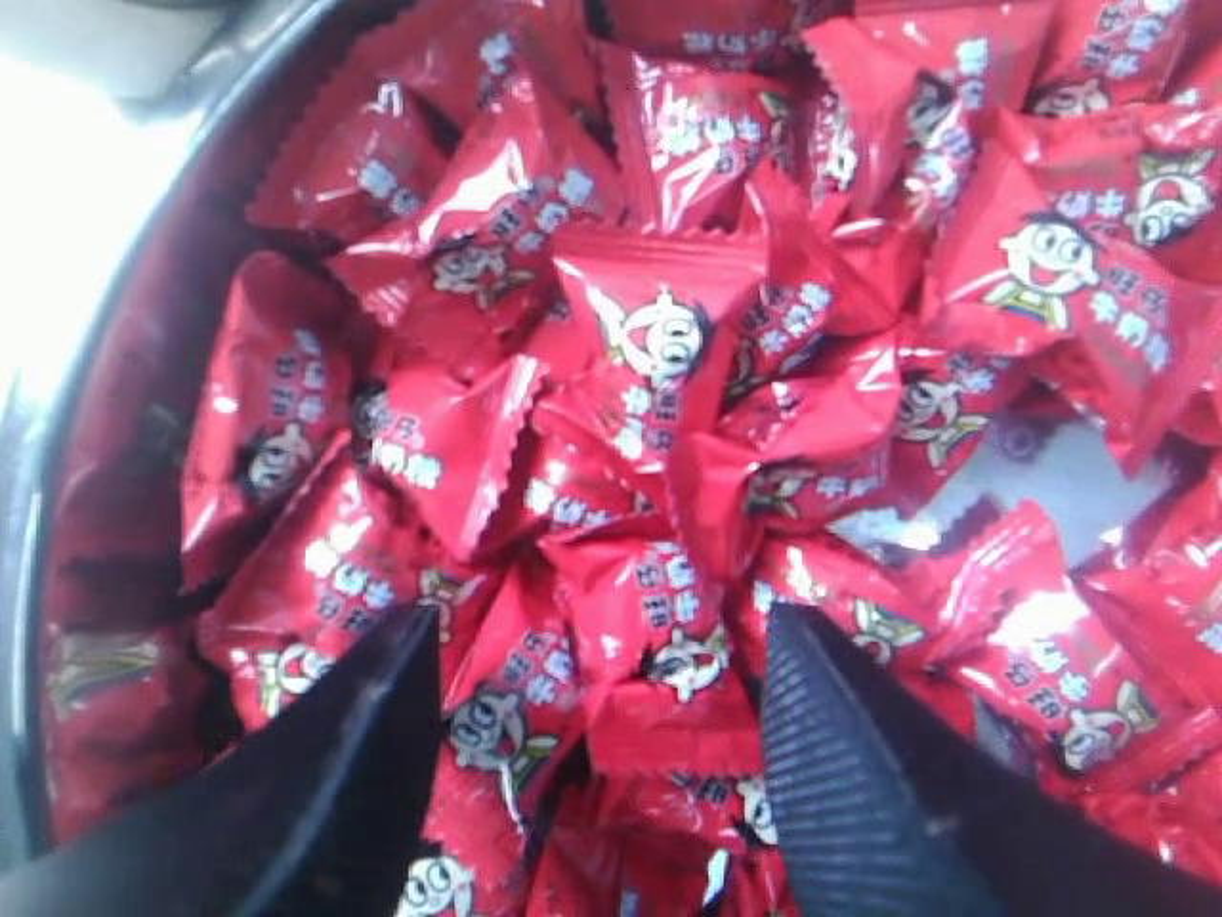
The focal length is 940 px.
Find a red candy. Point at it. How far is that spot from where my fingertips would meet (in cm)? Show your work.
Where the fingertips would meet: at (603, 668), depth ≈ 12.0 cm
Red candy: at (273, 405), depth ≈ 13.0 cm
Ahead = object depth − fingertip depth = 13.0 − 12.0 = 1.0 cm
Right of the fingertips ≈ -4.5 cm
Down from the fingertips ≈ -3.4 cm
Distance = √(ahead² + right² + down²) = √(1.0² + (-4.5)² + (-3.4)²) = 5.7 cm
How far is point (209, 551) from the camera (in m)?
0.128
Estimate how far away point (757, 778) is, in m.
0.133
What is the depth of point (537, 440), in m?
0.135
